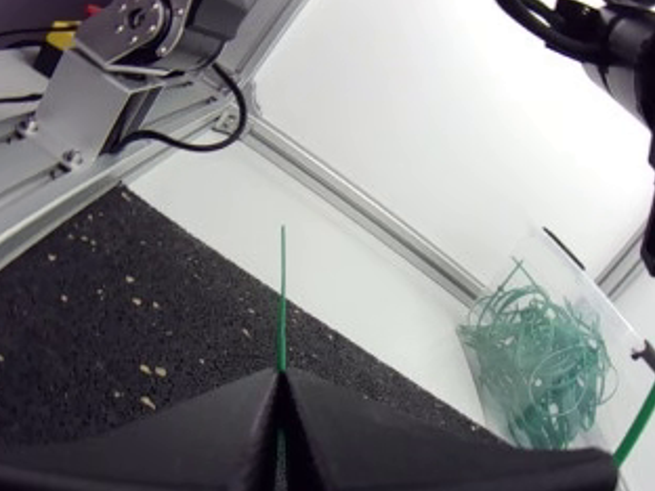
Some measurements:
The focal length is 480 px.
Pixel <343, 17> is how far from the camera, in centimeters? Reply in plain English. The depth of pixel <343, 17> is 63.3 centimeters.
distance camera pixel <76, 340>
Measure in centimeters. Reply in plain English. Along the camera's viewing axis, pixel <76, 340> is 20.1 centimeters out.
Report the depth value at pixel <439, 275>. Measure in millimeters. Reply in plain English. The distance from the camera to pixel <439, 275> is 750 millimeters.
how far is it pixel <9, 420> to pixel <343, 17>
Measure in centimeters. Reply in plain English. The direct distance between pixel <9, 420> and pixel <343, 17> works out to 64.5 centimeters.
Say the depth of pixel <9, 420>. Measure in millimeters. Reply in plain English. Seen from the camera, pixel <9, 420> lies at a depth of 145 millimeters.
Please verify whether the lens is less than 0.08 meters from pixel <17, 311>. No
